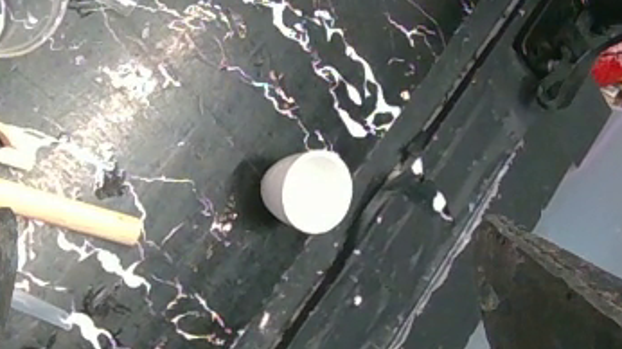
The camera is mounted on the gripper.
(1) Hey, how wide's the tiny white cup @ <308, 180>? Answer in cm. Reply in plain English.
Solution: Around 5.0 cm across.
